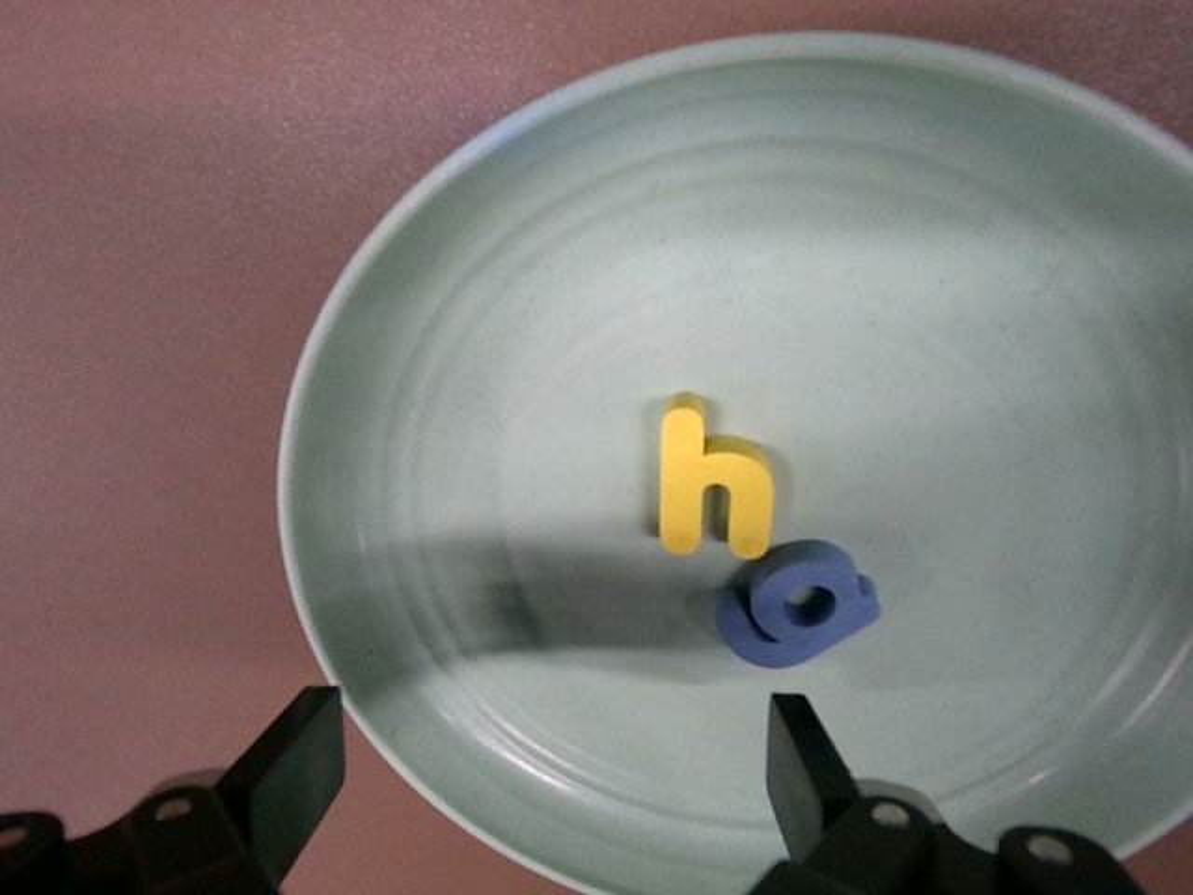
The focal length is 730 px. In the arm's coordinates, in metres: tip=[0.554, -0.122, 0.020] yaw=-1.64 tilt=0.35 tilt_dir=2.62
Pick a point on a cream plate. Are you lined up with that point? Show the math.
Cream plate: at (908, 256)
Where the gripper would land: (575, 665)
Offset right in the picture ≈ 0.066 m
Offset up in the picture ≈ 0.103 m
Picture right, in the arm's axes = (cos(yaw), sin(yaw)) = (cos(-1.64), sin(-1.64)) = (-0.069, -0.998)
Picture up, in the arm's axes = (-sin(yaw), cos(yaw)) = (0.998, -0.069)
Move = offset right · picture right + offset up · picture up = 0.066 · (-0.069, -0.998) + 0.103 · (0.998, -0.069) = (0.098, -0.073) m
Goal = tip + move = (0.554, -0.122) + (0.098, -0.073) = (0.652, -0.195) m
Distance to move = √(0.098² + (-0.073)²) = 0.122 m
Lined up (within 0.02 m)? 0.122 ≥ 0.02, so no
